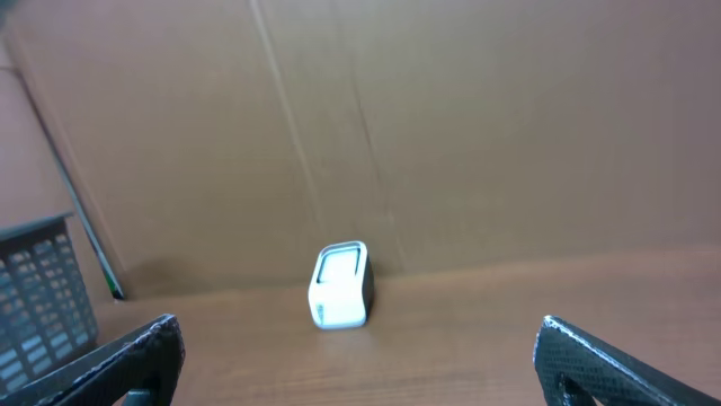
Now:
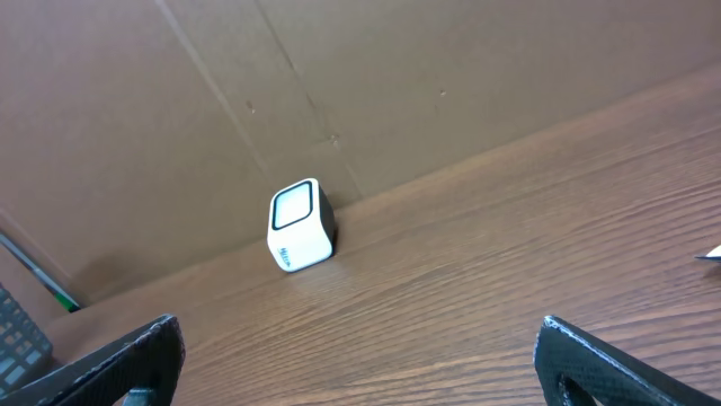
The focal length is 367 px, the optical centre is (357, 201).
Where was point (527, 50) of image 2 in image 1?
[593, 178]
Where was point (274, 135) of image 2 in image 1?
[337, 196]
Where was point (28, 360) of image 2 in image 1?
[78, 340]
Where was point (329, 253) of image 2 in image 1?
[362, 320]
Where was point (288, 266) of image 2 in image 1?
[322, 323]
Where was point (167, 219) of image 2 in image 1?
[222, 242]
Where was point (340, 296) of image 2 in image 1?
[364, 369]
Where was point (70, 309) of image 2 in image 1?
[114, 295]
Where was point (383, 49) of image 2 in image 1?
[455, 146]
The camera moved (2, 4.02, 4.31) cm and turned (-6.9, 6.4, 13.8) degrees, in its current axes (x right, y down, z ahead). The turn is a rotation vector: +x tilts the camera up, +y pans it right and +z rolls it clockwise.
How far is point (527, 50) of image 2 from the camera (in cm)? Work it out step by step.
Match in image 1: (593, 178)
Lens distortion: small
With the camera's turn undone = (593, 178) rotated by (6.9, -6.4, -13.8) degrees = (527, 87)
Shift in y = 87 − 50 = 37 px
Pixels from centre = 87 − 201 = -114 px
Depth = (focal length × move down − pixels from centre × move ahead) / shift = (367 × 4.02 − (-114) × 4.31) / 37 = (1475.34 − (-491.34)) / 37 = 1966.68 / 37 = 53.2 cm
